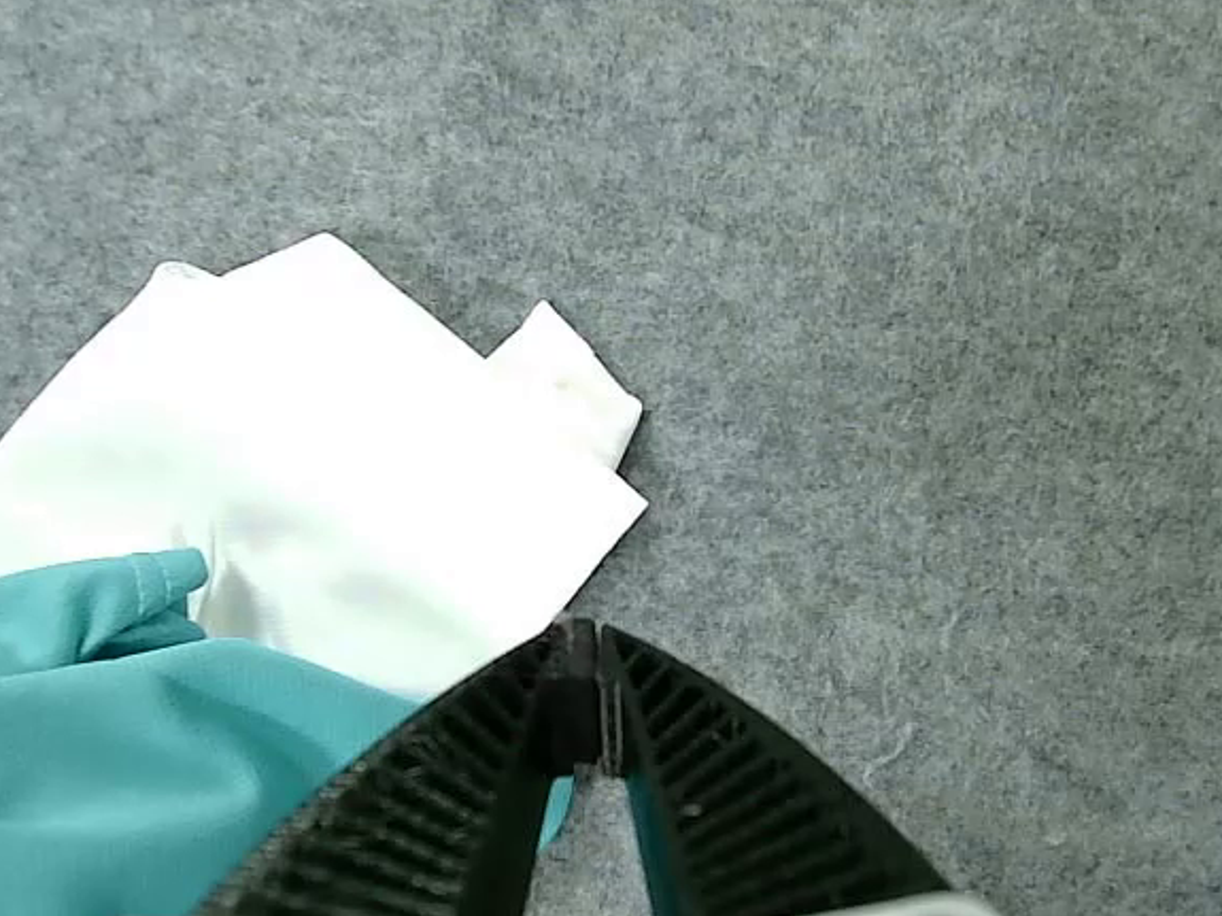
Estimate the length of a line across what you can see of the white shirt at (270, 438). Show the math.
Actual size: about 14.2 cm
Opposite edges: (51, 380), (624, 533)
Size in the image = sqrt((624 - 51)^2 + (533 - 380)^2) = 593 px
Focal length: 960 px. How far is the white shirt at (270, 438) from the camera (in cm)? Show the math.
Distance = focal length * actual size / size in the image = 960 * 14.2 / 593 = 23.0 cm
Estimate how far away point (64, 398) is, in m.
0.232
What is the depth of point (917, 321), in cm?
24.5
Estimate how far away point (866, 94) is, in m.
0.245
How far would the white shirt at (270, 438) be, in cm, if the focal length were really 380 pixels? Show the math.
Distance = focal length * actual size / size in the image = 380 * 14.2 / 593 = 9.1 cm
